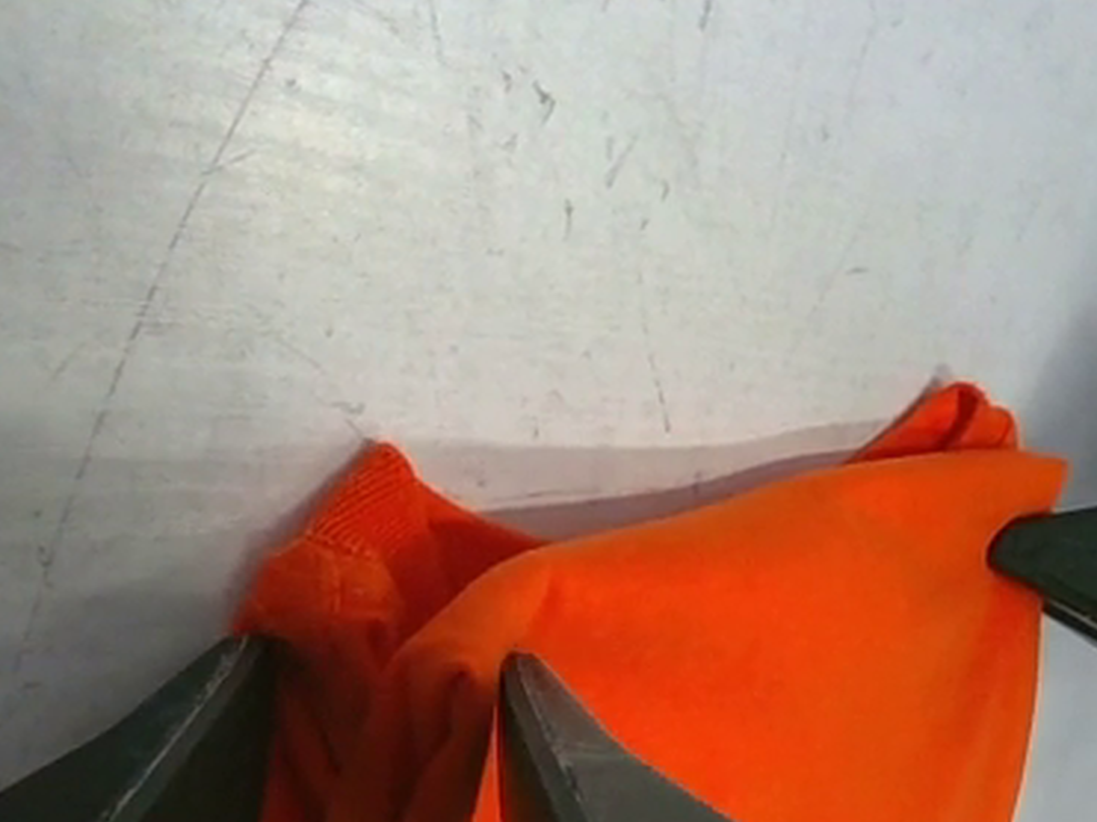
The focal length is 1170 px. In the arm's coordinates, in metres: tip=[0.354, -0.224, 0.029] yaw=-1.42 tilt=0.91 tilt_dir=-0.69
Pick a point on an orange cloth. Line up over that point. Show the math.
Orange cloth: at (808, 646)
Where the gripper would land: (351, 663)
Gap right in the image ≈ 0.122 m
Gap up in the image ≈ -0.035 m
Image right, in the arm's axes = (cos(yaw), sin(yaw)) = (cos(-1.42), sin(-1.42)) = (0.150, -0.989)
Image up, in the arm's axes = (-sin(yaw), cos(yaw)) = (0.989, 0.150)
Move = gap right × image right + gap up × image up = 0.122 × (0.150, -0.989) + (-0.035) × (0.989, 0.150) = (-0.016, -0.126) m
Goal = tip + move = (0.354, -0.224) + (-0.016, -0.126) = (0.338, -0.350) m
Length of the move = √((-0.016)² + (-0.126)²) = 0.127 m
Lined up before the move (within 0.02 m)? 0.127 ≥ 0.02, so no
